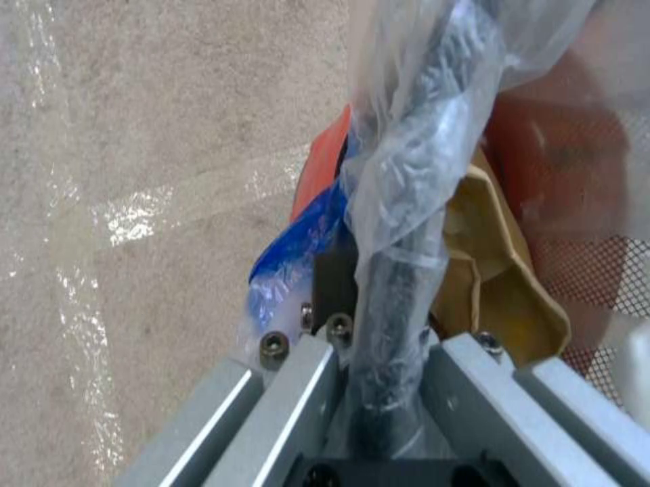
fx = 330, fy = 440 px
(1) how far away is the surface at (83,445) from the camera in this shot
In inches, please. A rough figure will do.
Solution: roughly 14 inches
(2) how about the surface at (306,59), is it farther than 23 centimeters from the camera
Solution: yes
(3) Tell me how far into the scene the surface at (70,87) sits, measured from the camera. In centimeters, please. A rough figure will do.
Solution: roughly 39 centimeters
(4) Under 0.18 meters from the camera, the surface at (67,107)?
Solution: no
